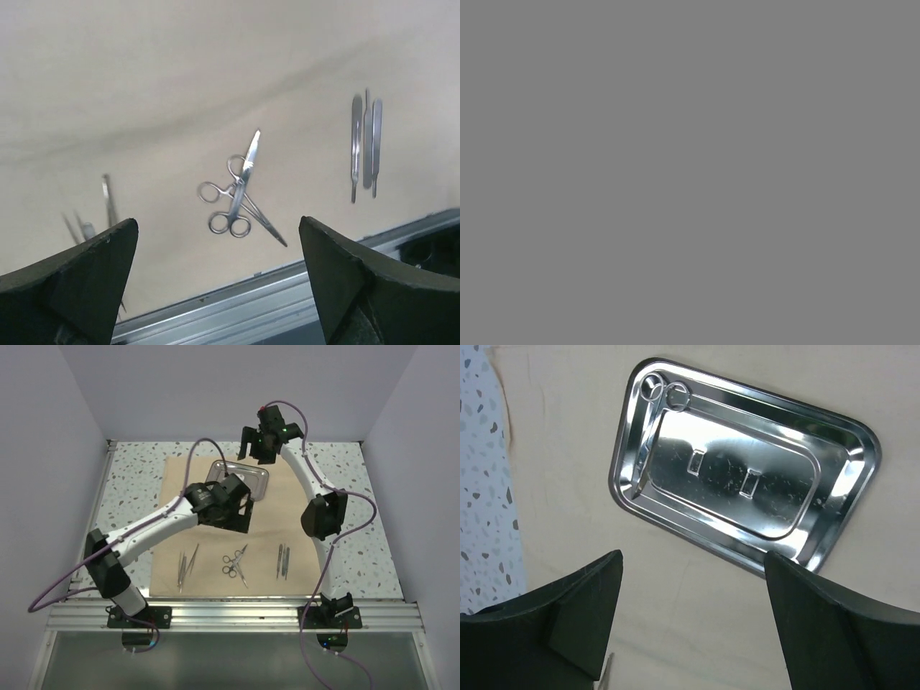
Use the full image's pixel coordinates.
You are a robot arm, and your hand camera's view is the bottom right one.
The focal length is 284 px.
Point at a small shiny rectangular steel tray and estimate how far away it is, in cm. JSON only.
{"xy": [833, 500], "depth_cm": 25.2}
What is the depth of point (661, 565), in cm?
34.6
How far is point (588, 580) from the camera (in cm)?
10.1
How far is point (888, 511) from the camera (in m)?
0.241
